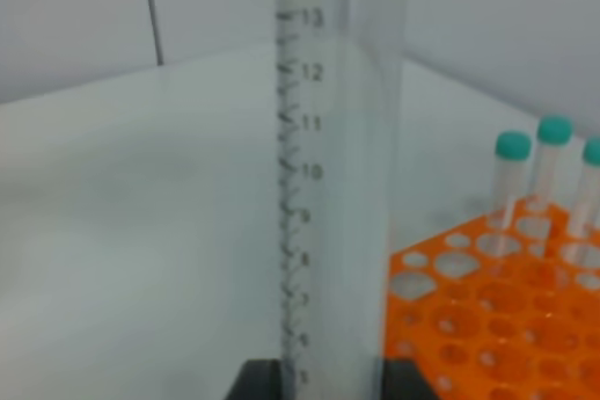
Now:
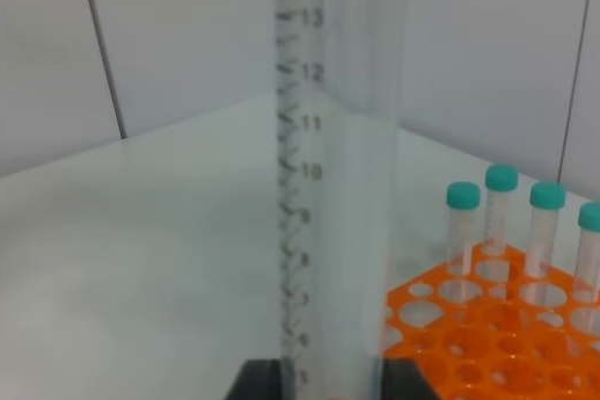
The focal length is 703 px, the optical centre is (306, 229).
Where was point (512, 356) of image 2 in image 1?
[547, 315]
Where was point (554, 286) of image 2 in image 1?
[596, 248]
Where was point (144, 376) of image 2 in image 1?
[173, 303]
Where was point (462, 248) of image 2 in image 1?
[505, 201]
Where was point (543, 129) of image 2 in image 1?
[598, 85]
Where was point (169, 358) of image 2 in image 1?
[199, 288]
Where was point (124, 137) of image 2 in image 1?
[160, 63]
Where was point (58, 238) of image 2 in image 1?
[95, 160]
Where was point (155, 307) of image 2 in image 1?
[188, 237]
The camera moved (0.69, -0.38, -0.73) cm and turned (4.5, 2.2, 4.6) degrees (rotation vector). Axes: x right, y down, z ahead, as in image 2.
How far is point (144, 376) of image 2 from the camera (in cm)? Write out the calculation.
Same point in image 1: (173, 303)
Lens distortion: small
Without the rotation = (173, 303) rotated by (-4.5, -2.2, -4.6) degrees = (152, 372)
Disparity in x = 152 - 144 = 8 px, too small to triangulate
Depth: about 49.4 cm
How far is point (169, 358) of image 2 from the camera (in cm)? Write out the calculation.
Same point in image 1: (199, 288)
Lens distortion: small
Without the rotation = (199, 288) rotated by (-4.5, -2.2, -4.6) degrees = (177, 354)
Disparity in x = 177 - 169 = 8 px, too small to triangulate
Depth: about 50.8 cm
